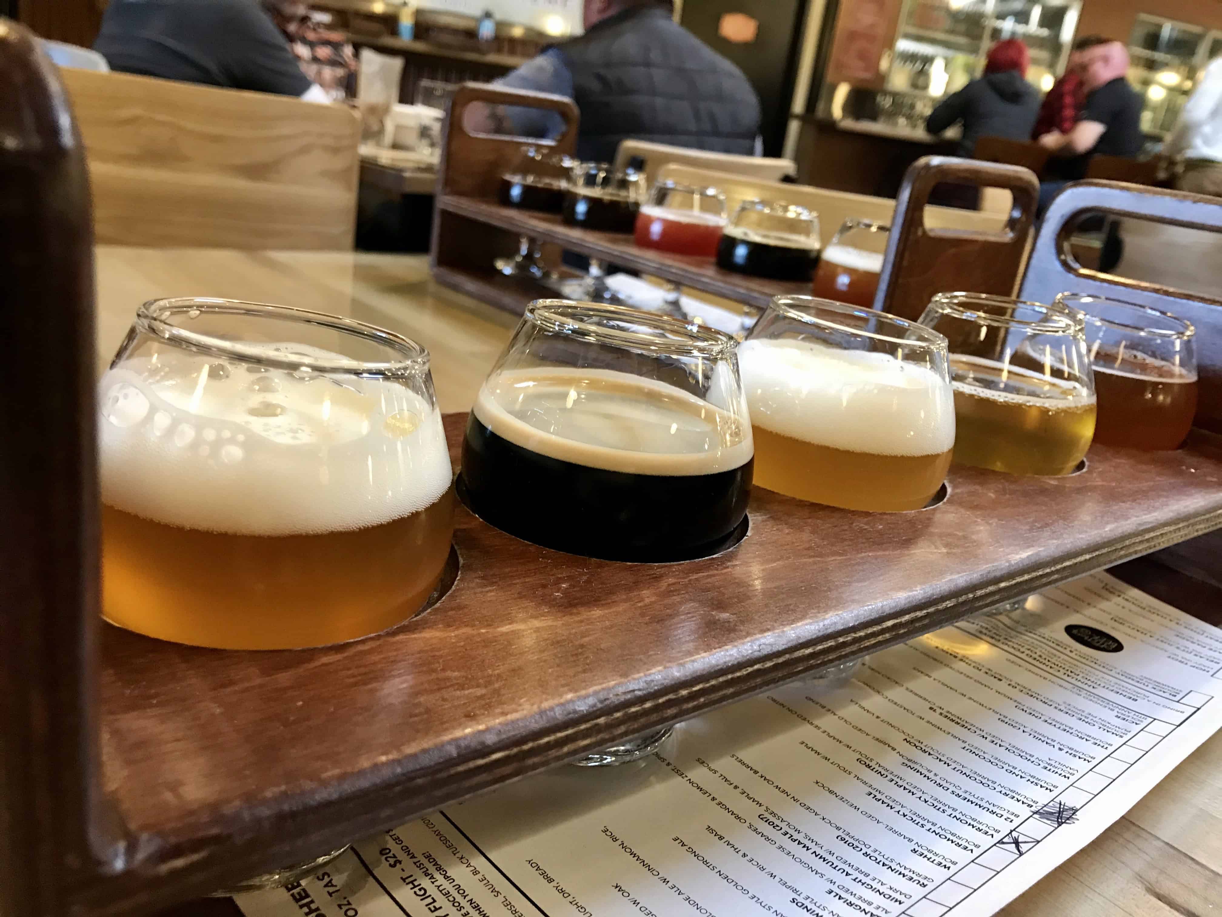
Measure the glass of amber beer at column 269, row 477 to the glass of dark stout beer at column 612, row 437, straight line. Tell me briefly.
About 9.2 centimeters, straight-line.
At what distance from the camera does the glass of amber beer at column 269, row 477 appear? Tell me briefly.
About 25.9 centimeters from the camera.
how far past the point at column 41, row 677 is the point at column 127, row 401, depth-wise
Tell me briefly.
It's 5.7 centimeters farther away.
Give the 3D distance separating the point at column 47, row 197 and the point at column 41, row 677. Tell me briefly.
7.0 centimeters or so.
